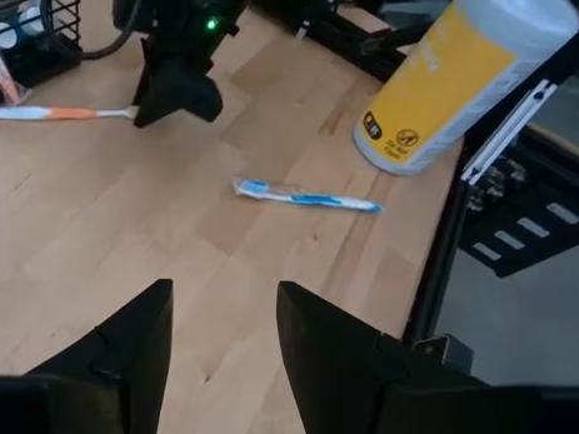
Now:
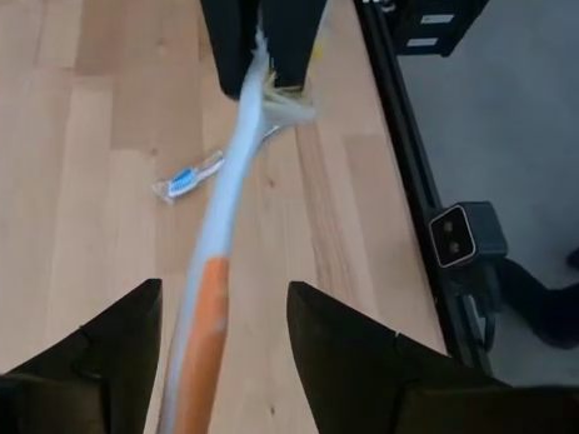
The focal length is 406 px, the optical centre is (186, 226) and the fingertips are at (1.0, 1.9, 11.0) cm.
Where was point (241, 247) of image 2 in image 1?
[264, 259]
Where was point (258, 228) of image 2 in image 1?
[284, 257]
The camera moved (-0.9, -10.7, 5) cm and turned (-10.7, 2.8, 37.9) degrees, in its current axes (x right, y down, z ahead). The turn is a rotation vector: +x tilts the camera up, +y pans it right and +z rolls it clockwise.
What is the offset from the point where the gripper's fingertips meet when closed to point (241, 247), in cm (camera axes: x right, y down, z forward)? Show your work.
Same point in image 1: (264, 259)
Lens distortion: small
Without the rotation = (264, 259) rotated by (10.7, -2.8, -37.9) degrees = (225, 139)
Shift in y = 139 - 247 = -108 px
Pixels from centre = 139 - 226 = -87 px
Depth = (focal length * move down - pixels from centre * move ahead) / shift = (406 * (-10.7) - (-87) * 5) / (-108) = (-4344.2 - (-435)) / (-108) = -3909.2 / (-108) = 36.2 cm
Right of the camera = (x - centre x) * depth / focal length = (241 - 186) * 36.2 / 406 = 4.9 cm
Down from the camera = (y - centre y) * depth / focal length = (247 - 226) * 36.2 / 406 = 1.9 cm
From the fingertips = (right, down, depth) - fingertips = (4.9, 1.9, 36.2) - (1.0, 1.9, 11.0) = (3.9, 0.0, 25.2) cm
Between the fingers? no
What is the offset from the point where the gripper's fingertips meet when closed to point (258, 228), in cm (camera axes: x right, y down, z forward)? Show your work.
Same point in image 1: (284, 257)
Lens distortion: small
Without the rotation = (284, 257) rotated by (10.7, -2.8, -37.9) degrees = (240, 125)
Shift in y = 125 - 228 = -103 px
Pixels from centre = 125 - 226 = -101 px
Depth = (focal length * move down - pixels from centre * move ahead) / shift = (406 * (-10.7) - (-101) * 5) / (-103) = (-4344.2 - (-505)) / (-103) = -3839.2 / (-103) = 37.3 cm
Right of the camera = (x - centre x) * depth / focal length = (258 - 186) * 37.3 / 406 = 6.6 cm
Down from the camera = (y - centre y) * depth / focal length = (228 - 226) * 37.3 / 406 = 0.2 cm
From the fingertips = (right, down, depth) - fingertips = (6.6, 0.2, 37.3) - (1.0, 1.9, 11.0) = (5.6, -1.7, 26.3) cm
Between the fingers? no
